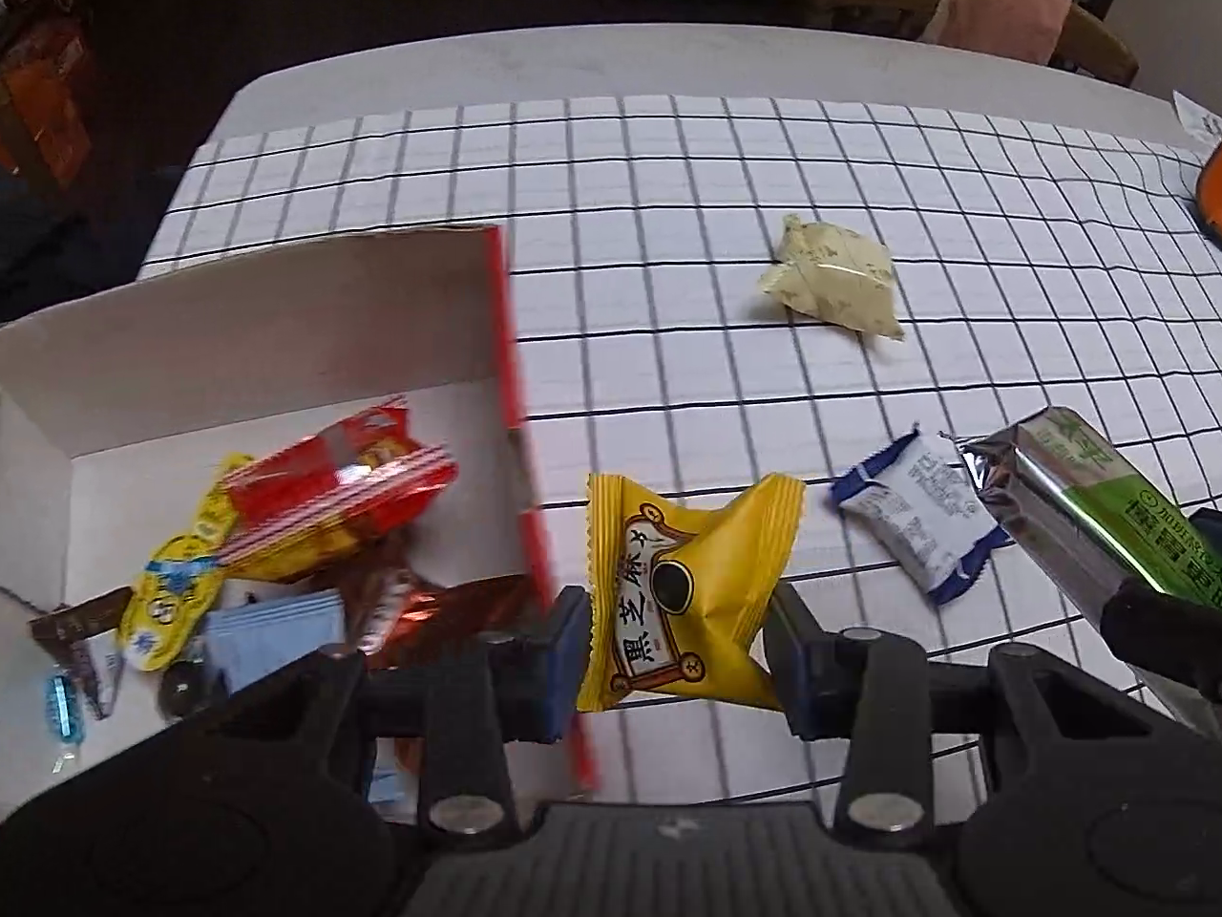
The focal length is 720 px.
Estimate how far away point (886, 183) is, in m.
0.461
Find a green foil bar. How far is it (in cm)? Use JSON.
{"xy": [1106, 514], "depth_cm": 15.4}
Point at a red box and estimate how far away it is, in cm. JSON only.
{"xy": [237, 342], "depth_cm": 27.9}
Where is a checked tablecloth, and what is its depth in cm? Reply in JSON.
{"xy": [685, 180], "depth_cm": 43.9}
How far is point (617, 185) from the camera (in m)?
0.430
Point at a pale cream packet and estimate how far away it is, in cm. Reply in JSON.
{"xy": [833, 275], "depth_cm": 36.0}
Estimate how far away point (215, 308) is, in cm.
25.9
